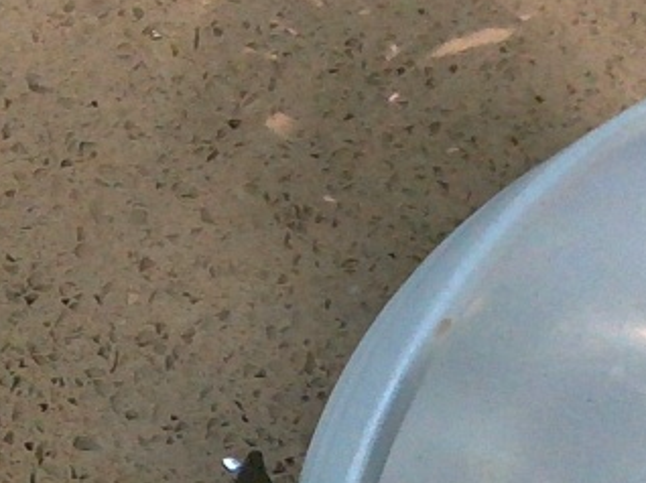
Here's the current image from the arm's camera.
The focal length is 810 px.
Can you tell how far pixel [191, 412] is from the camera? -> Roughly 5.3 inches.
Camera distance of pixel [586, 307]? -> Roughly 5.3 inches.
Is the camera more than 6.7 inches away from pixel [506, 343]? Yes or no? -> No.
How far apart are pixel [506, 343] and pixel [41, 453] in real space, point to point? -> Roughly 2.9 inches.
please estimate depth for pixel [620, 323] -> Roughly 5.4 inches.
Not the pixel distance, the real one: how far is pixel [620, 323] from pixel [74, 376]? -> Roughly 3.5 inches.
